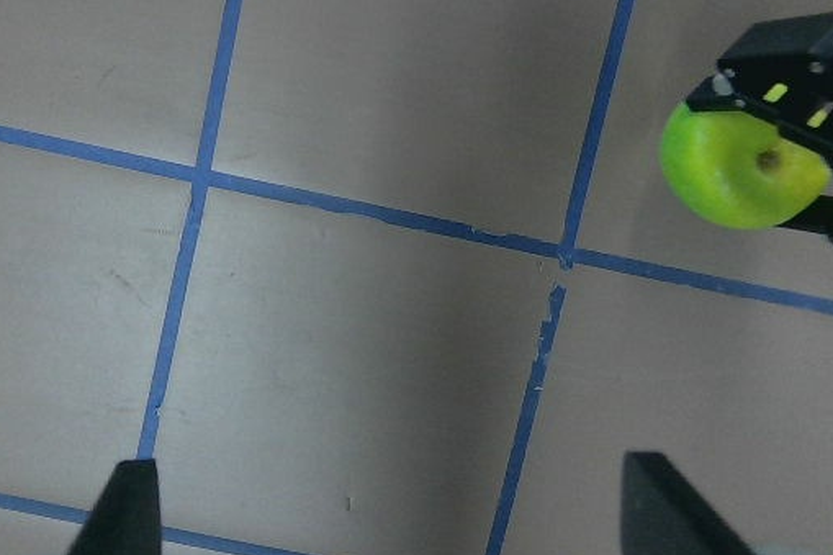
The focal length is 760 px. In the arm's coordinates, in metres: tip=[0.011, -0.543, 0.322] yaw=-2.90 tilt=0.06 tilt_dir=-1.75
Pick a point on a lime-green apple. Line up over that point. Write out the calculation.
Lime-green apple: at (745, 179)
Going straight down, the gripper lands at: (337, 260)
Gap right in the image: about 0.210 m
Gap up in the image: about 0.050 m
Image right, in the arm's axes = (cos(yaw), sin(yaw)) = (cos(-2.90), sin(-2.90)) = (-0.971, -0.239)
Image up, in the arm's axes = (-sin(yaw), cos(yaw)) = (0.239, -0.971)
Move = gap right * image right + gap up * image up = 0.210 * (-0.971, -0.239) + 0.050 * (0.239, -0.971) = (-0.192, -0.099) m
Goal = tip + move = (0.011, -0.543) + (-0.192, -0.099) = (-0.181, -0.642) m
Length of the move = sqrt((-0.192)^2 + (-0.099)^2) = 0.216 m
Already lined up (within 0.02 m)? 0.216 >= 0.02, so no
